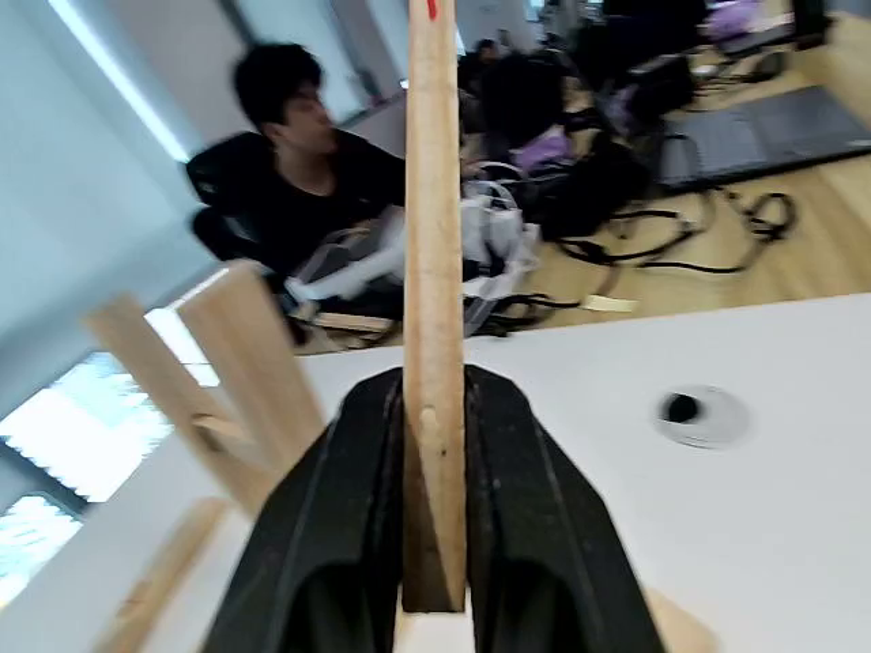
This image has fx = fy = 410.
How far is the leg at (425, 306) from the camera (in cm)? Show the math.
Real size: about 1.3 cm
Opposite edges: (404, 306), (462, 306)
Size in pixels = 462 - 404 = 58 px
Distance = focal length * real size / size in pixels = 410 * 1.3 / 58 = 9.2 cm
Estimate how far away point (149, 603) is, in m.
0.331
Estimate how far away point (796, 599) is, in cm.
18.8
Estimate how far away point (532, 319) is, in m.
0.462
